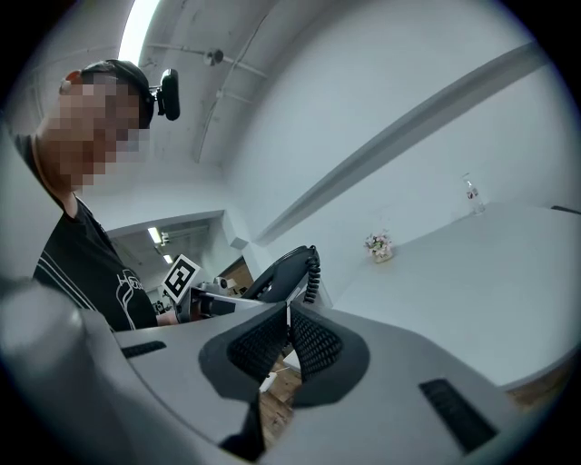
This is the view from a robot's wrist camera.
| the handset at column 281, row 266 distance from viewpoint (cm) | 19.0 |
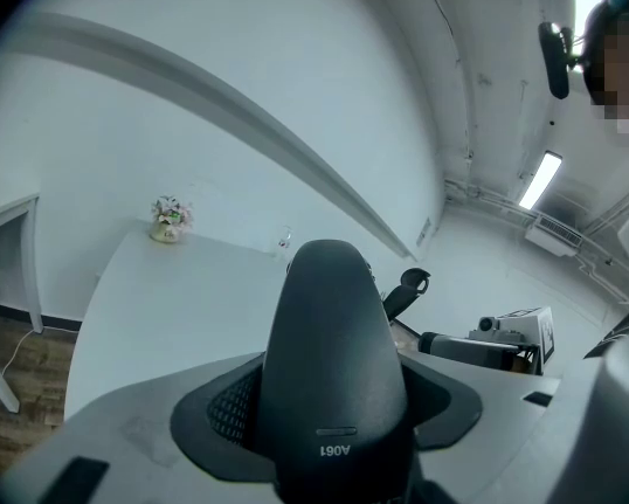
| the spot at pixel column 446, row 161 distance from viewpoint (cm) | 228.5 |
